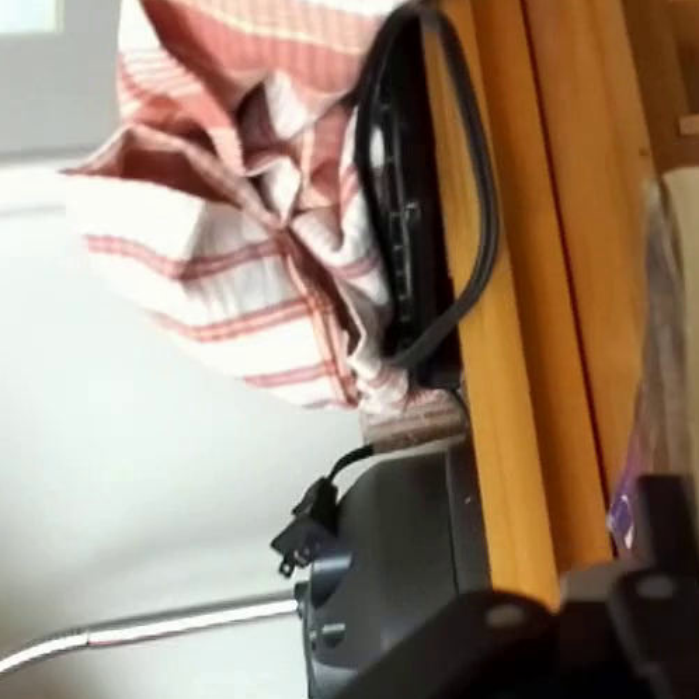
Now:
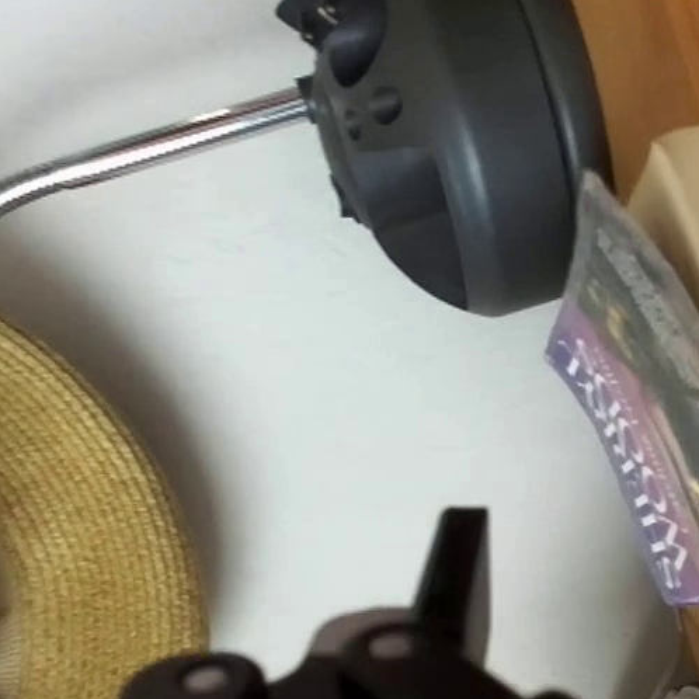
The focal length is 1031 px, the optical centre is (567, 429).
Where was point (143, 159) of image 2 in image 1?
[168, 631]
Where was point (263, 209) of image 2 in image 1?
[272, 667]
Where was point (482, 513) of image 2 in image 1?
moved
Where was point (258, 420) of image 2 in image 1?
out of view
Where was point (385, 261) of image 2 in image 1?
out of view
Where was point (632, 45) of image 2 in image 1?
hidden
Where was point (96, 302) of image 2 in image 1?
out of view
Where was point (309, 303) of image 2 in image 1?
out of view
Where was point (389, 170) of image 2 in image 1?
[337, 676]
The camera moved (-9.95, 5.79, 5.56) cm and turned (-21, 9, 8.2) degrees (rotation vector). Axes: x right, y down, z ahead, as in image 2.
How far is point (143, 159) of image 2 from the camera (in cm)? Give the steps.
Match in image 1: (168, 631)
Lens distortion: small
Corrected for the turn = (168, 631) rotated by (21, -9, -8.2) degrees = (-17, 321)
Parallax in y = 321 - 159 = 162 px
Pixels from centre = 321 - 429 = -108 px
Depth = (focal length × move down - pixels from centre × move ahead) / parallax = (1031 × 5.79 - (-108) × 5.56) / 162 = (5969.49 - (-600.48)) / 162 = 6569.97 / 162 = 40.6 cm
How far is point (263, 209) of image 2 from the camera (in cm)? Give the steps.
Match in image 1: (272, 667)
Lens distortion: small
Corrected for the turn = (272, 667) rotated by (21, -9, -8.2) degrees = (107, 340)
Parallax in x = 107 - 263 = -156 px
Pixels from centre = 107 - 567 = -460 px
Depth = (focal length × move right - pixels from centre × move ahead) / parallax = (1031 × (-9.95) - (-460) × 5.56) / (-156) = (-10258.45 - (-2557.6)) / (-156) = -7700.85 / (-156) = 49.4 cm
